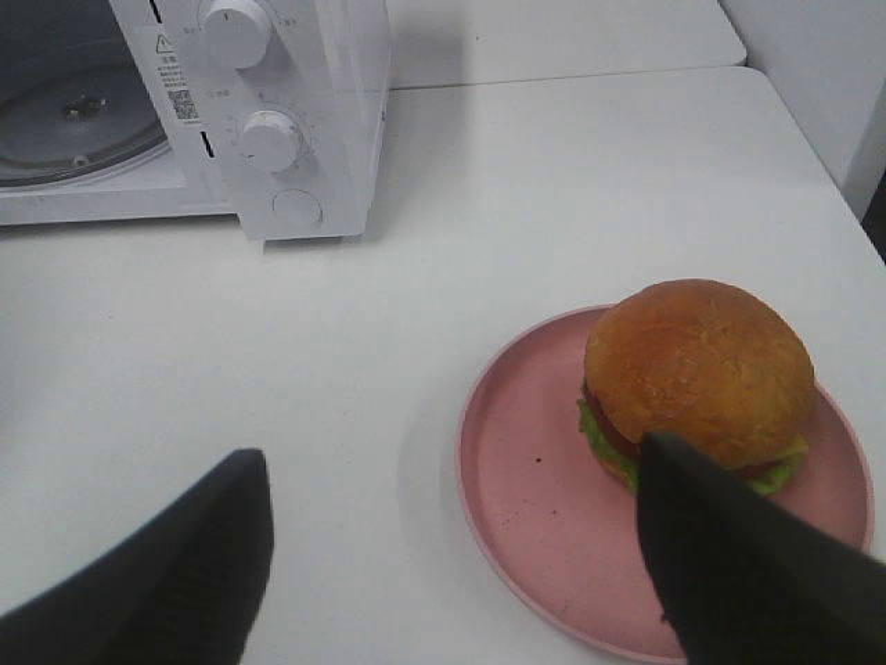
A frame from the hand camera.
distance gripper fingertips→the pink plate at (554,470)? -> 28.4 cm
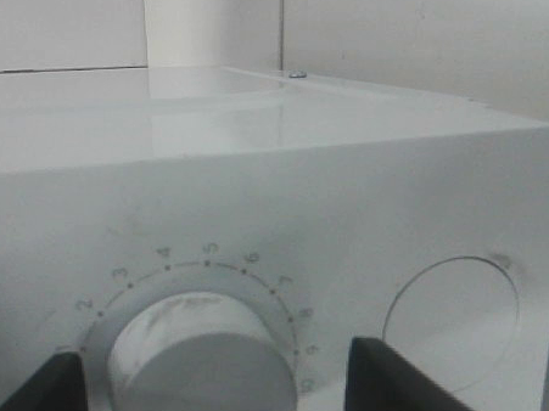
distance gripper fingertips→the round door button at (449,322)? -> 6.2 cm
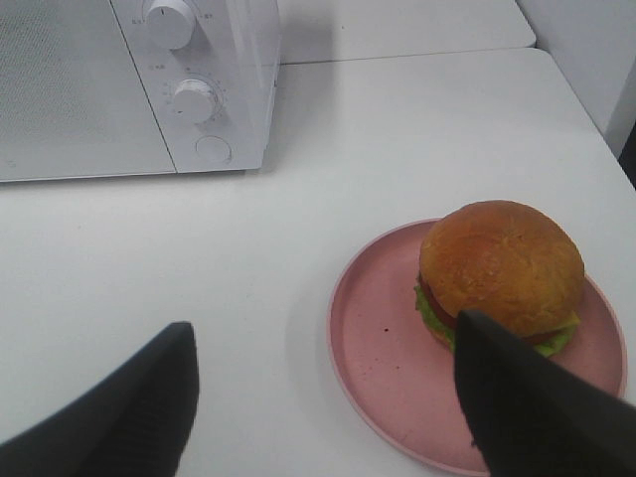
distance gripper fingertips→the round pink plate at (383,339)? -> 28.2 cm
